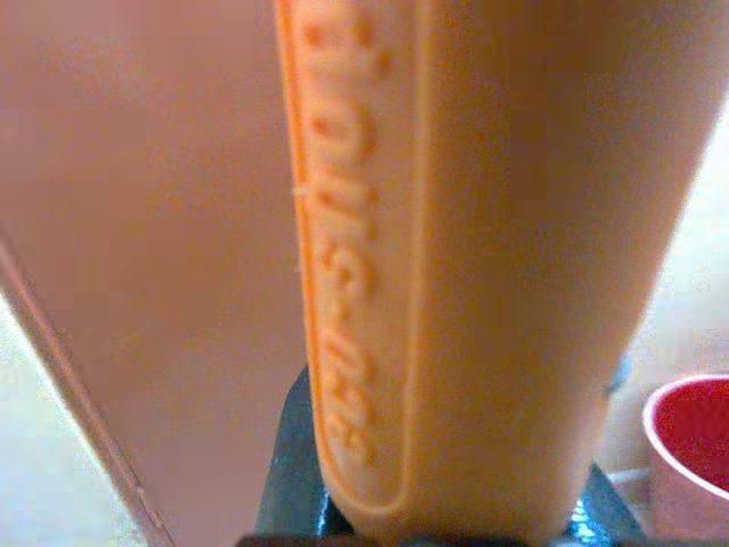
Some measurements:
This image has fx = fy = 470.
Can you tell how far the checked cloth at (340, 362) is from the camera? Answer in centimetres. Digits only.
checked cloth not found
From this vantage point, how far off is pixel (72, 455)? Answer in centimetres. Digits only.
76.9
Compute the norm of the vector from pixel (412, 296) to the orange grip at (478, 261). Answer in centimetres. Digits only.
0.9
